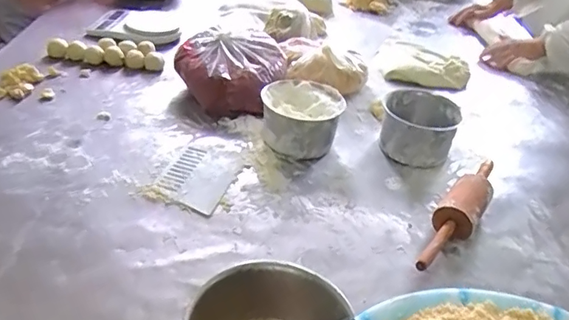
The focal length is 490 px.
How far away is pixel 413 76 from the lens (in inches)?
45.26

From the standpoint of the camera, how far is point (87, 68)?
1055mm

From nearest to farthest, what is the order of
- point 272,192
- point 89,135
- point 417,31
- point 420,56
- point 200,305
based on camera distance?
point 200,305 → point 272,192 → point 89,135 → point 420,56 → point 417,31

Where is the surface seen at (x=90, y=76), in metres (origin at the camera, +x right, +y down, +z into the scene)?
(-0.414, -0.177, 1.035)

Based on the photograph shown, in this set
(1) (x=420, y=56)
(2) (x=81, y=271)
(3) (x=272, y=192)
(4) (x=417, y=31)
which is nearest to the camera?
(2) (x=81, y=271)

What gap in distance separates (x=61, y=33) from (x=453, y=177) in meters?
0.939

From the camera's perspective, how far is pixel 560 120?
3.755ft

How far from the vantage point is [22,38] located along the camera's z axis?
1.141 metres

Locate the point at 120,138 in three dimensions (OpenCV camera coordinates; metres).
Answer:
(-0.294, -0.039, 0.872)

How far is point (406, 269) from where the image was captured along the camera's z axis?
2.246 ft

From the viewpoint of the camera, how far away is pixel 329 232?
72.7cm

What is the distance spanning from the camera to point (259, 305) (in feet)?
1.884

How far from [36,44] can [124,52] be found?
9.06 inches

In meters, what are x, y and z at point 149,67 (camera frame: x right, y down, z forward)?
(-0.298, -0.204, 1.070)

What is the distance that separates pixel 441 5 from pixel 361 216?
3.766 feet

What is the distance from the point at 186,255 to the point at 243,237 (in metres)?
0.086

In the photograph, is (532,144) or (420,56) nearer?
(532,144)

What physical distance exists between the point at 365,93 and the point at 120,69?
54.5 centimetres

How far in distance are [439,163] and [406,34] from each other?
2.187 ft

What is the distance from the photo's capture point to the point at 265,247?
27.52 inches

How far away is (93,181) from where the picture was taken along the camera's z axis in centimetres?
77.5

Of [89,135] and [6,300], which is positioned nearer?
[6,300]

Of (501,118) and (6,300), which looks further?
(501,118)
